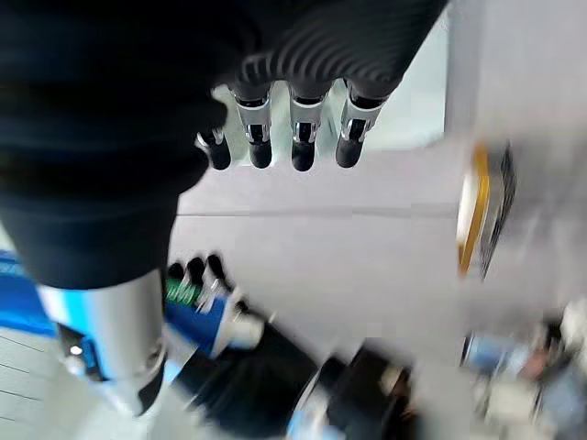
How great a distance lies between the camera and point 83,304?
0.110 meters

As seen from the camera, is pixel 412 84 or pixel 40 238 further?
pixel 412 84

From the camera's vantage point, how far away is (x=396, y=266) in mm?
857

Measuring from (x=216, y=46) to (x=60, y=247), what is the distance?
0.206ft

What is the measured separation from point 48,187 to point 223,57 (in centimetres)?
4.7

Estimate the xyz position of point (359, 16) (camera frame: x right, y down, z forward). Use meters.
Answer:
(0.021, -0.057, 0.075)

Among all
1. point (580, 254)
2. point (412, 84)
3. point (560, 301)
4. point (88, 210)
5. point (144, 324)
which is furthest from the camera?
point (560, 301)

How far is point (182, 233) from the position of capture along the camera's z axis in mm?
1076

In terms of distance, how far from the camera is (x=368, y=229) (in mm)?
769

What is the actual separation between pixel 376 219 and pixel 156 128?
72.3 centimetres

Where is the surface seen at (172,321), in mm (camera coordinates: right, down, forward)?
(-104, 85, 285)

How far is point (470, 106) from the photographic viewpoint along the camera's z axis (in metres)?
0.472

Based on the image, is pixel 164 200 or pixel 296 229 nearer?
pixel 164 200

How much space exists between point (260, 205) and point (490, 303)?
74.0 cm

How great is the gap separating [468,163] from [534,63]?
0.182 m

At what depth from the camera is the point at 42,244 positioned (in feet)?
0.236

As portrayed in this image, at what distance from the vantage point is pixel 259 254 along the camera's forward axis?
1.073 metres

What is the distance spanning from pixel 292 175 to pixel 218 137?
55.5 cm

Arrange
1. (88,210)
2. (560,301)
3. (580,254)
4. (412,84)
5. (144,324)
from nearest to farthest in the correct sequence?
(88,210), (144,324), (412,84), (580,254), (560,301)

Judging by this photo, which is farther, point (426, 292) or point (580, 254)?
point (426, 292)

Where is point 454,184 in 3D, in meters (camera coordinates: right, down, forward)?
(0.356, -0.102, 0.589)

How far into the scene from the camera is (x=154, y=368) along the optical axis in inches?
6.01

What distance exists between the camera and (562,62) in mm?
381
